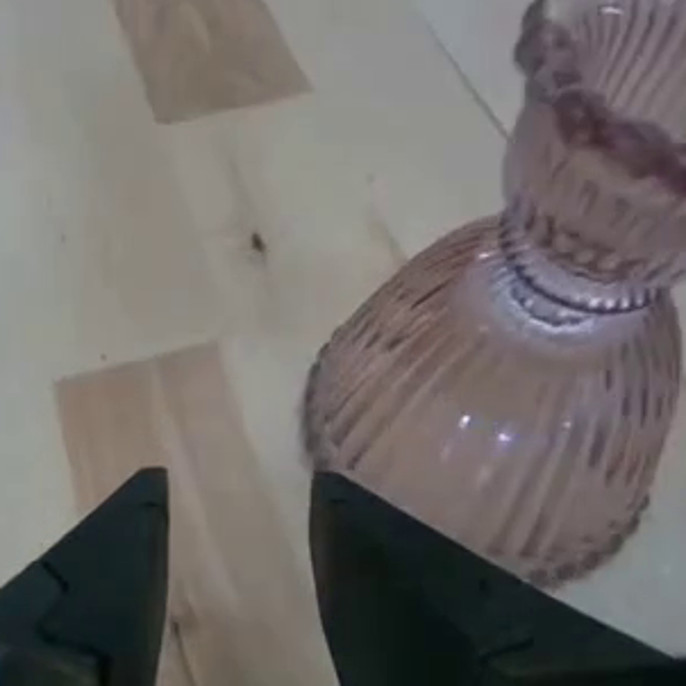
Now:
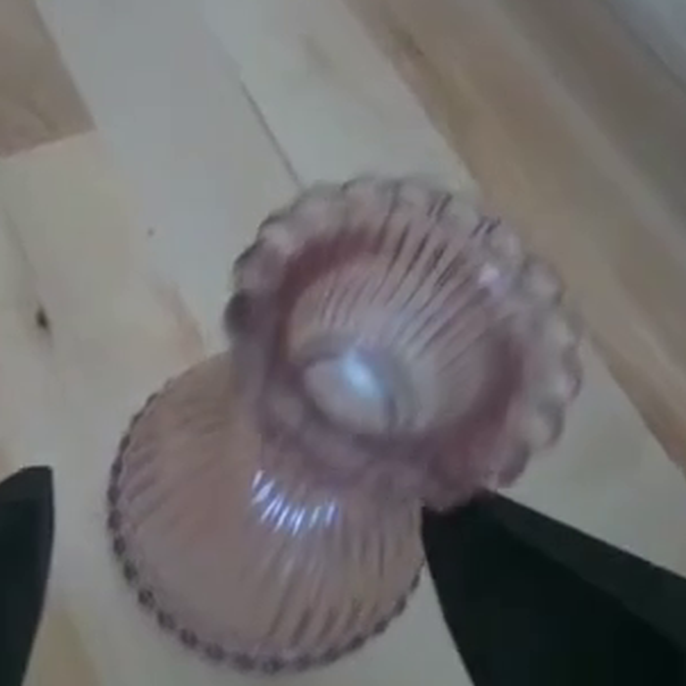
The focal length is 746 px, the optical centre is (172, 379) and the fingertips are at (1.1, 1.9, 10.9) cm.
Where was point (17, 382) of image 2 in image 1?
[229, 293]
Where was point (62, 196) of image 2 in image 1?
[280, 144]
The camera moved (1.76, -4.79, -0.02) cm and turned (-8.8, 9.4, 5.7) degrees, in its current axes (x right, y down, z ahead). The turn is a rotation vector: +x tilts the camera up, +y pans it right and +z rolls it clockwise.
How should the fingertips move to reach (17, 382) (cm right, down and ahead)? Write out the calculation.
Same point in image 1: (229, 293)
Lens distortion: small
Corrected for the turn = (229, 293) rotated by (8.8, -9.4, -5.7) degrees = (91, 174)
Parallax in y = 174 - 382 = -208 px
Pixels from centre = 174 - 379 = -205 px
Depth = (focal length · move down - pixels from centre · move ahead) / parallax = (746 · (-4.79) - (-205) · (-0.02)) / (-208) = (-3573.34 - 4.1) / (-208) = -3577.44 / (-208) = 17.2 cm
Right of the camera = (x - centre x) · depth / focal length = (17 - 172) · 17.2 / 746 = -3.6 cm
Down from the camera = (y - centre y) · depth / focal length = (382 - 379) · 17.2 / 746 = 0.1 cm
From the fingertips = (right, down, depth) - fingertips = (-3.6, 0.1, 17.2) - (1.1, 1.9, 10.9) = (-4.7, -1.8, 6.3) cm
Between the fingers? no
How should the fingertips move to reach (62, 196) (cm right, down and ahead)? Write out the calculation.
Same point in image 1: (280, 144)
Lens distortion: small
Corrected for the turn = (280, 144) rotated by (8.8, -9.4, -5.7) degrees = (129, 9)
Parallax in y = 9 - 196 = -187 px
Pixels from centre = 9 - 379 = -370 px
Depth = (focal length · move down - pixels from centre · move ahead) / parallax = (746 · (-4.79) - (-370) · (-0.02)) / (-187) = (-3573.34 - 7.4) / (-187) = -3580.74 / (-187) = 19.1 cm
Right of the camera = (x - centre x) · depth / focal length = (62 - 172) · 19.1 / 746 = -2.8 cm
Down from the camera = (y - centre y) · depth / focal length = (196 - 379) · 19.1 / 746 = -4.7 cm
From the fingertips = (right, down, depth) - fingertips = (-2.8, -4.7, 19.1) - (1.1, 1.9, 10.9) = (-3.9, -6.6, 8.2) cm
Between the fingers? no
